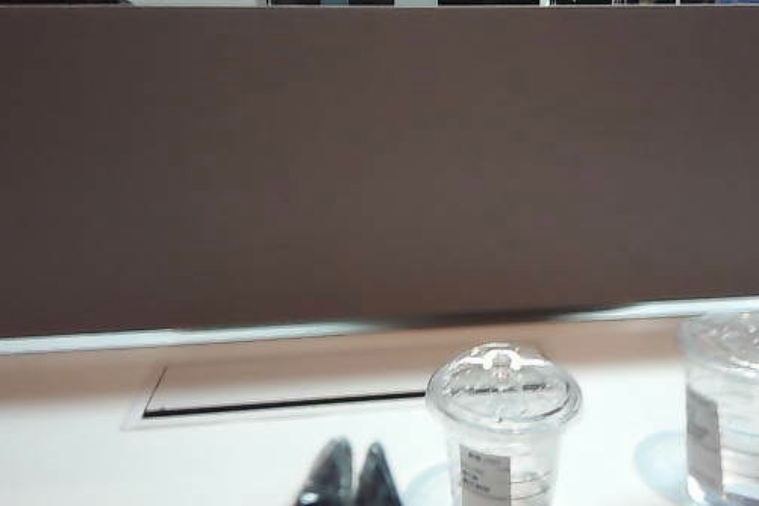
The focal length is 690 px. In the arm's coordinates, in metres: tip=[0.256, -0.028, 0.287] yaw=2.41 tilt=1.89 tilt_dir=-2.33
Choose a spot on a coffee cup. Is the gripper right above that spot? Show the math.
Coffee cup: at (502, 449)
Spot straight below the gripper: below the picture
Offset right in the picture ≈ 0.051 m
Offset up in the picture ≈ 0.283 m
Picture right, in the arm's axes = (cos(yaw), sin(yaw)) = (cos(2.41), sin(2.41)) = (-0.744, 0.668)
Picture up, in the arm's axes = (-sin(yaw), cos(yaw)) = (-0.668, -0.744)
Move = offset right · picture right + offset up · picture up = 0.051 · (-0.744, 0.668) + 0.283 · (-0.668, -0.744) = (-0.227, -0.176) m
New position = tip + move = (0.256, -0.028) + (-0.227, -0.176) = (0.029, -0.204) m
Length of the move = √((-0.227)² + (-0.176)²) = 0.287 m
Lined up (within 0.02 m)? 0.287 ≥ 0.02, so no
